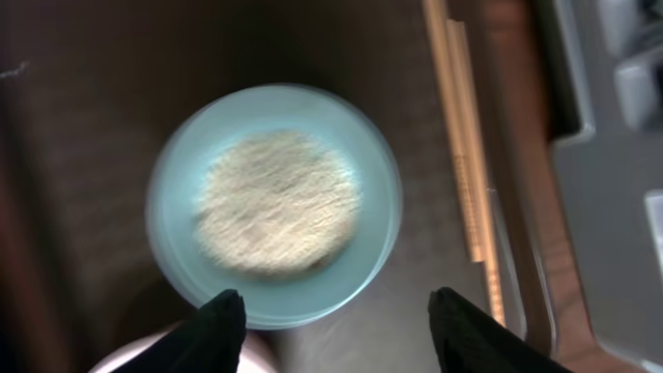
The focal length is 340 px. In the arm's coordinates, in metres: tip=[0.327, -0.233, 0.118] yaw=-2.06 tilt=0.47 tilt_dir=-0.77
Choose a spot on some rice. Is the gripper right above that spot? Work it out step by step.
Rice: at (280, 205)
Spot straight below the gripper: (307, 242)
Error right in the picture ≈ -0.015 m
Error up in the picture ≈ 0.022 m
Picture right, in the arm's axes = (cos(yaw), sin(yaw)) = (cos(-2.06), sin(-2.06)) = (-0.470, -0.883)
Picture up, in the arm's axes = (-sin(yaw), cos(yaw)) = (0.883, -0.470)
Move = error right × picture right + error up × picture up = -0.015 × (-0.470, -0.883) + 0.022 × (0.883, -0.470) = (0.026, 0.003) m
New position = tip + move = (0.327, -0.233) + (0.026, 0.003) = (0.353, -0.230) m
Length of the move = √(0.026² + 0.003²) = 0.026 m
Lined up (within 0.02 m)? 0.026 ≥ 0.02, so no
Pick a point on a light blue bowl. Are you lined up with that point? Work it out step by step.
Light blue bowl: at (270, 108)
Spot straight below the gripper: (307, 242)
Error right in the picture ≈ -0.021 m
Error up in the picture ≈ 0.077 m
Picture right, in the arm's axes = (cos(yaw), sin(yaw)) = (cos(-2.06), sin(-2.06)) = (-0.470, -0.883)
Picture up, in the arm's axes = (-sin(yaw), cos(yaw)) = (0.883, -0.470)
Move = error right × picture right + error up × picture up = -0.021 × (-0.470, -0.883) + 0.077 × (0.883, -0.470) = (0.078, -0.018) m
New position = tip + move = (0.327, -0.233) + (0.078, -0.018) = (0.405, -0.251) m
Length of the move = √(0.078² + (-0.018)²) = 0.080 m
Lined up (within 0.02 m)? 0.080 ≥ 0.02, so no
